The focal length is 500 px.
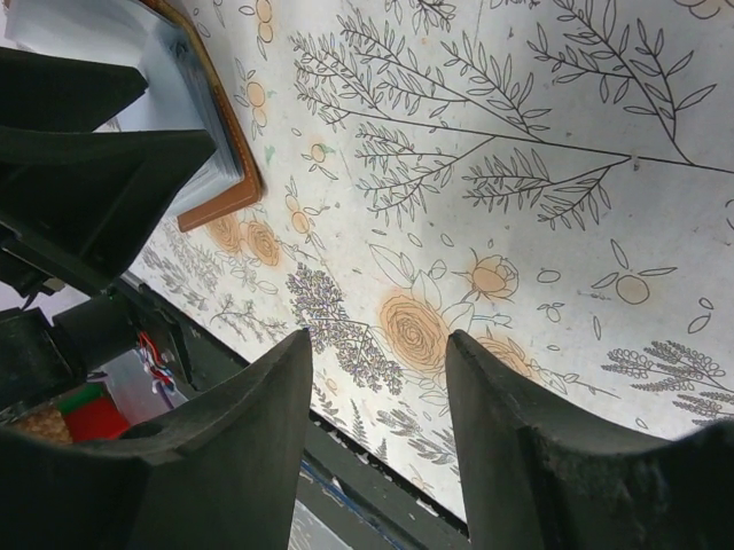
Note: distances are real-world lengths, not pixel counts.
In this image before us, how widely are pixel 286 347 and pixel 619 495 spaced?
9.1 cm

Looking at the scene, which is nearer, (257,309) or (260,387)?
(260,387)

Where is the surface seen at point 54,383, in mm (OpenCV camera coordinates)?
(-265, 92, 423)

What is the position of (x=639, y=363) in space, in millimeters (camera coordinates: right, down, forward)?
(84, 27, 149)

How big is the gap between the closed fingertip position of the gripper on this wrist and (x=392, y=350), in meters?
0.09

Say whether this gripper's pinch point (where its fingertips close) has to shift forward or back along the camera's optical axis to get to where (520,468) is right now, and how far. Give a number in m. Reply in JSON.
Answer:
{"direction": "back", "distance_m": 0.082}

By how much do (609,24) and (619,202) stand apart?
45mm

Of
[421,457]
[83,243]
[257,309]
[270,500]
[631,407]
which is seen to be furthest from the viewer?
[257,309]

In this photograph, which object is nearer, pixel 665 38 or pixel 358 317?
pixel 665 38

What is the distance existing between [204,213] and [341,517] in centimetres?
23.7

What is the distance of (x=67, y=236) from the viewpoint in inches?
7.69

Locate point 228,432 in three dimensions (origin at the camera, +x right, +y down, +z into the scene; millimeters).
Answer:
(-20, 23, 74)

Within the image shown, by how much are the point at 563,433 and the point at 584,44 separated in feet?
0.33

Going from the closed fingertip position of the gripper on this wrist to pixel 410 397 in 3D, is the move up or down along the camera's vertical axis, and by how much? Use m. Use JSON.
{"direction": "down", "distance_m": 0.040}

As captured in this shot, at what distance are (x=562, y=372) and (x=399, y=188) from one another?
89 mm

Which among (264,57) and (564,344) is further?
(264,57)

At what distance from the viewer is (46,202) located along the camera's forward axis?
185 mm

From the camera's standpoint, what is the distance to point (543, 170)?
144mm

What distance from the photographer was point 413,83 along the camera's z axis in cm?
16.3

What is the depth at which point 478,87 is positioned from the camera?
0.15m

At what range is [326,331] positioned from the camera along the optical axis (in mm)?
269

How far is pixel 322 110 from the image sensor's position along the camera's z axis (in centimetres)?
19.8

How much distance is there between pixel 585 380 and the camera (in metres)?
0.17

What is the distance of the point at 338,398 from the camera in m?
0.29

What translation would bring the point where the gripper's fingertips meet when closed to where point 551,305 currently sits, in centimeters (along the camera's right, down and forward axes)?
(5.8, -1.0, 1.3)

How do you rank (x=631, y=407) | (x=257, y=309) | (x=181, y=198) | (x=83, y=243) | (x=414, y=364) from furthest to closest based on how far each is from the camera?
(x=257, y=309), (x=181, y=198), (x=414, y=364), (x=83, y=243), (x=631, y=407)

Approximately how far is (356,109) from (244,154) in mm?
82
